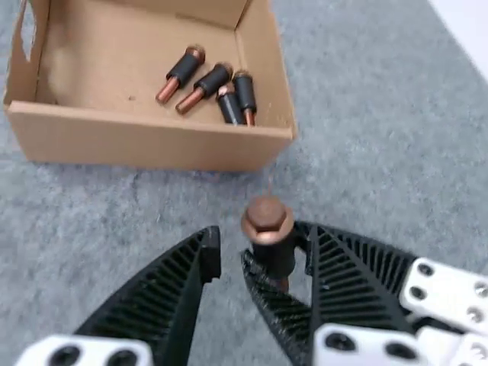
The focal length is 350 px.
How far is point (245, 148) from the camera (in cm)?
26.7
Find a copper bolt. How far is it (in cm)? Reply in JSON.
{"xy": [197, 94], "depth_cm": 31.7}
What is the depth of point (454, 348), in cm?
9.7
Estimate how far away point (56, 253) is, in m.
0.237
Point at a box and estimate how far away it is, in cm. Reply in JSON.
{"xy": [117, 43], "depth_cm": 33.4}
